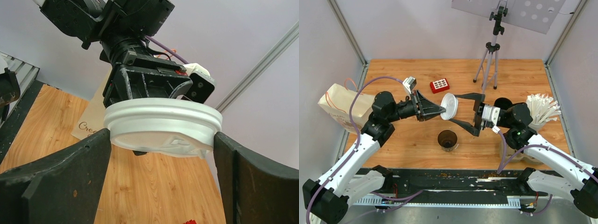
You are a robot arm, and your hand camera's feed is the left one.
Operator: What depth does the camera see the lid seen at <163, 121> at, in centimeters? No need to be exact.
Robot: 11 centimeters
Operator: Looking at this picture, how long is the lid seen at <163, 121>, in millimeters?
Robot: 73 millimeters
